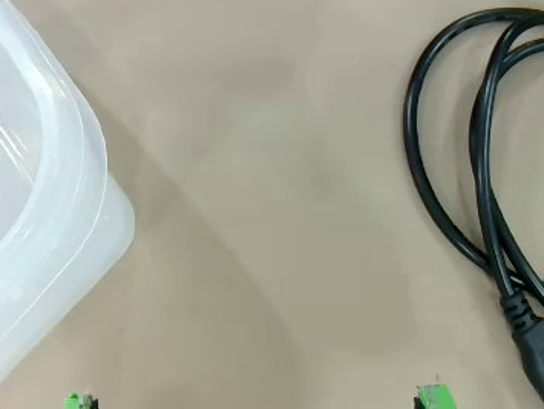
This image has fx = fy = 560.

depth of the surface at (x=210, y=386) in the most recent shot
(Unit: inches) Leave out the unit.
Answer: 9.3
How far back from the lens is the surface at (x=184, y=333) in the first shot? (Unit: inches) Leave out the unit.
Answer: 9.5
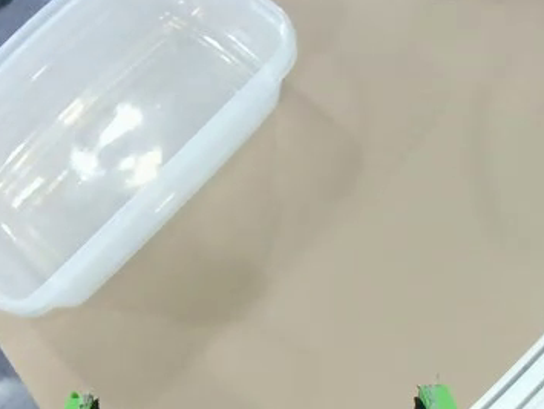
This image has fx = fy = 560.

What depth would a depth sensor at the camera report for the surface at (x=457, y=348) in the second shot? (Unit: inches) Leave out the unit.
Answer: 18.3
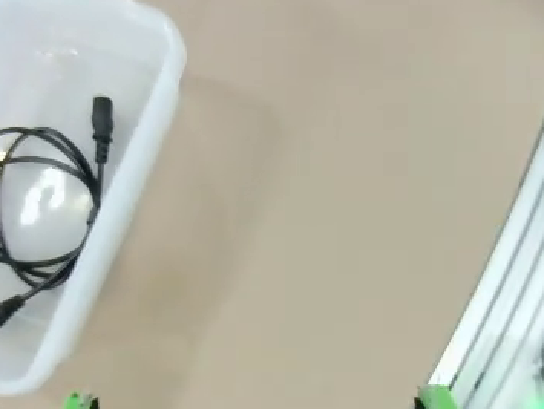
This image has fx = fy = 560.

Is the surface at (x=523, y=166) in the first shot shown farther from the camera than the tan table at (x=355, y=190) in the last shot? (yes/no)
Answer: No
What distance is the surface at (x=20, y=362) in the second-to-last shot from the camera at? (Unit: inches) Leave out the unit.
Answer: 18.9
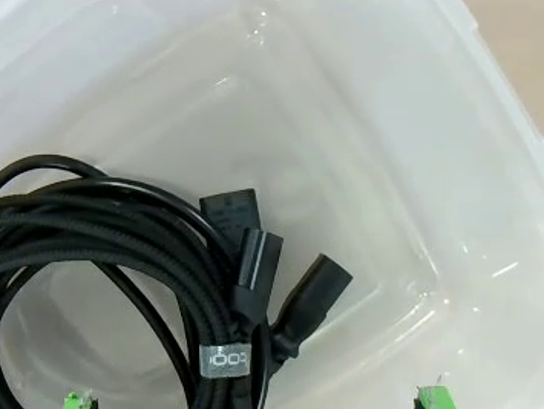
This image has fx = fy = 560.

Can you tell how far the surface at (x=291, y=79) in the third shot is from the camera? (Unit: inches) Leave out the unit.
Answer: 21.2
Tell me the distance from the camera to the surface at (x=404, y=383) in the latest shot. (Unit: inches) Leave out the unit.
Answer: 10.2
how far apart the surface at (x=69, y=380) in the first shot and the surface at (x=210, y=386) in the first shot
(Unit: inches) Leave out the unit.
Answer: 2.7
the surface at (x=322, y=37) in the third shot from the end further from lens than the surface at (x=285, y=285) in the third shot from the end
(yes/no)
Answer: Yes
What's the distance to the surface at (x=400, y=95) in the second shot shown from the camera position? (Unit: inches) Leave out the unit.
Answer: 21.4
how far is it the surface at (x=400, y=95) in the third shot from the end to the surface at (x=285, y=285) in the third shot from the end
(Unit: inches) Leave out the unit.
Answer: 8.8
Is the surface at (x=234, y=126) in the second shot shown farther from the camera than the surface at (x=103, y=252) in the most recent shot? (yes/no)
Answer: Yes
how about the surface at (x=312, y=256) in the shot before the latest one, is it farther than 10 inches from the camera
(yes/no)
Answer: Yes
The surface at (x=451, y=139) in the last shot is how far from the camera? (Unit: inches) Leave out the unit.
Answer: 6.7
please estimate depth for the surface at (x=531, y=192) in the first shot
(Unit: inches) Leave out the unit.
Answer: 9.5
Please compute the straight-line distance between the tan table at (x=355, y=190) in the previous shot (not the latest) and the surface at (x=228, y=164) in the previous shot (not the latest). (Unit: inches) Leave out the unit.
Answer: 4.7
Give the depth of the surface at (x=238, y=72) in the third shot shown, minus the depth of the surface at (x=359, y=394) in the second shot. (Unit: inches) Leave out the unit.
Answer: 3.3
